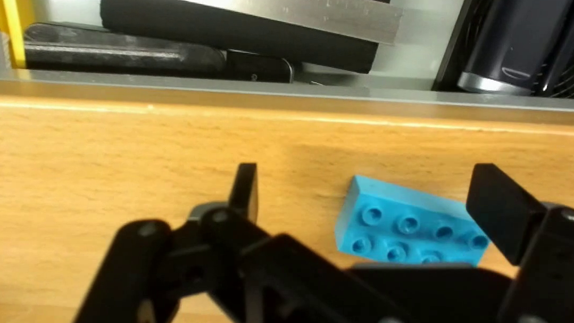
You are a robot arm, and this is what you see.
Where along the depth axis is the metal ruler at [324, 14], counting from the camera (centimeters)? Return JSON. Answer: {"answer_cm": 27.5}
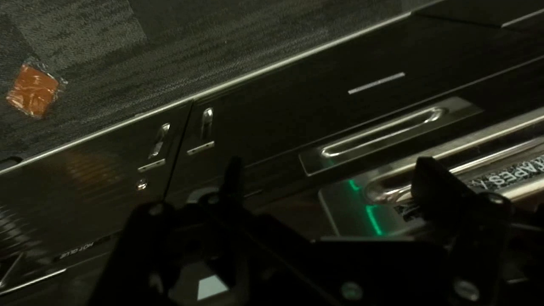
Where along the depth axis is point [237, 277], counting from the camera (centimeters)? Return JSON. Answer: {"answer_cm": 9.9}
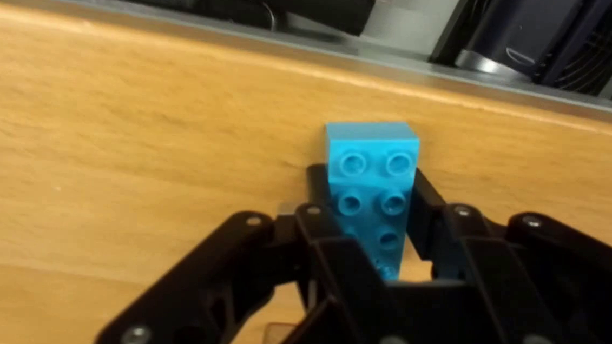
Where along the depth axis is point [10, 24], counting from the camera (centimeters)? Return JSON. Answer: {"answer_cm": 13.9}
